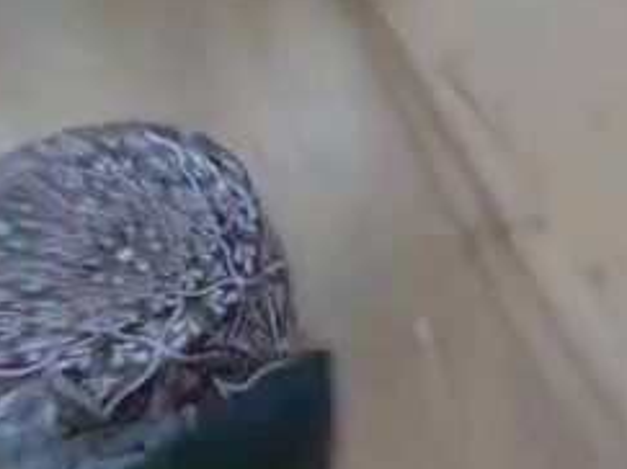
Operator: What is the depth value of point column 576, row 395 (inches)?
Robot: Around 5.3 in.
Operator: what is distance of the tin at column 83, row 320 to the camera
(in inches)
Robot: Around 4.4 in.
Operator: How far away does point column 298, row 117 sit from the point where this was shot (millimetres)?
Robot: Around 199 mm.
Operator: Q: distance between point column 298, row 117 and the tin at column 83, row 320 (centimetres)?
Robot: Around 9.8 cm.
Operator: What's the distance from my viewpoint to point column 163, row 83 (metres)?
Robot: Around 0.219 m.
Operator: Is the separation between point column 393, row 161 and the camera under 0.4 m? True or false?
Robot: True.
